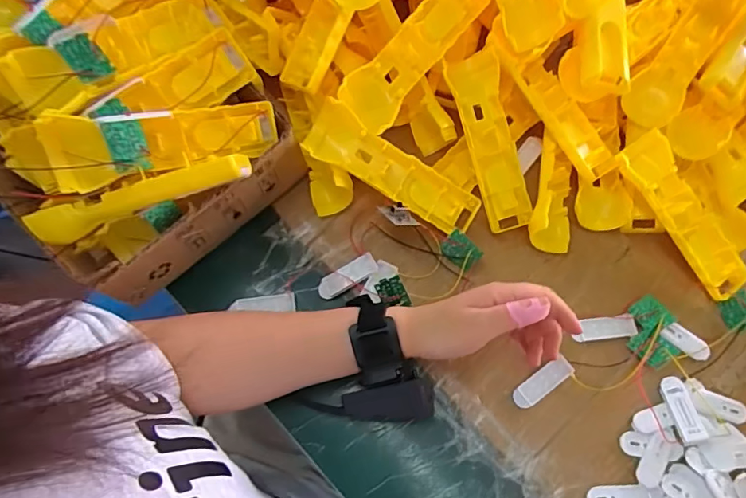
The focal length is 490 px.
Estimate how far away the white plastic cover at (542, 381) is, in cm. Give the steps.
Opposite edges: (515, 404), (568, 361)
Actual span ~ 6.0 cm
Apparent span = sqrt((568 - 515)**2 + (404 - 361)**2) = 68 px
Depth = focal length * actual span / apparent span = 490 * 6.0 / 68 = 43.2 cm
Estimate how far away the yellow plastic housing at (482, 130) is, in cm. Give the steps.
Opposite edges: (466, 58), (519, 227)
Actual span ~ 16.4 cm
Apparent span = sqrt((519 - 466)**2 + (227 - 58)**2) = 177 px
Depth = focal length * actual span / apparent span = 490 * 16.4 / 177 = 45.4 cm
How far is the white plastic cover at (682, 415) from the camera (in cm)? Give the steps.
Opposite edges: (667, 377), (698, 443)
Actual span ~ 6.2 cm
Apparent span = sqrt((698 - 667)**2 + (443 - 377)**2) = 73 px
Depth = focal length * actual span / apparent span = 490 * 6.2 / 73 = 41.6 cm
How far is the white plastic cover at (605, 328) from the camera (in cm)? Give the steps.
Opposite edges: (572, 336), (637, 328)
Actual span ~ 5.9 cm
Apparent span = sqrt((637 - 572)**2 + (336 - 328)**2) = 65 px
Depth = focal length * actual span / apparent span = 490 * 5.9 / 65 = 44.5 cm
